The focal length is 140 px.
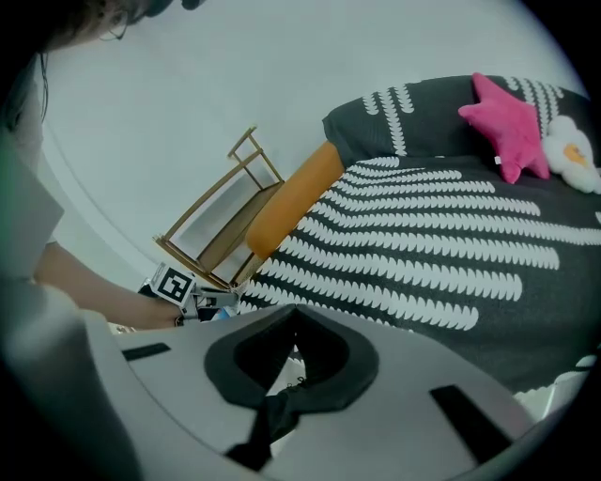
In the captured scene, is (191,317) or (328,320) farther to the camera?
(191,317)

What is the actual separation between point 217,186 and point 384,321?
29.88 inches

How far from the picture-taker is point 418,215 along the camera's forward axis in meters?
0.274

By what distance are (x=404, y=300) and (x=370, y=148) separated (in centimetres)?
56.5

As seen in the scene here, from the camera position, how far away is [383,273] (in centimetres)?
24.7

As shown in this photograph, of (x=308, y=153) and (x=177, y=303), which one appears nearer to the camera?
(x=177, y=303)

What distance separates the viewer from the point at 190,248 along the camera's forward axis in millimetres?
751

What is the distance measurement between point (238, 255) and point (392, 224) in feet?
3.038

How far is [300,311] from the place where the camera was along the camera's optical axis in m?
0.088

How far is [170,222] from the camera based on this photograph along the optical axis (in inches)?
24.26

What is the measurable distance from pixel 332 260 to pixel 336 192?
228 millimetres

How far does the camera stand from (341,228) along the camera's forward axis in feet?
1.219

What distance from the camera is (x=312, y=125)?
0.621 m

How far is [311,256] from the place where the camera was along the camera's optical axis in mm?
333

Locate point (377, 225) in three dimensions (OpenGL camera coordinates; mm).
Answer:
(194, 27, -325)

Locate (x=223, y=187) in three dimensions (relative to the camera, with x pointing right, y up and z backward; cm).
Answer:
(-51.6, 33.4, -86.5)

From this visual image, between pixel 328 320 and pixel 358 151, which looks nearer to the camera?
pixel 328 320
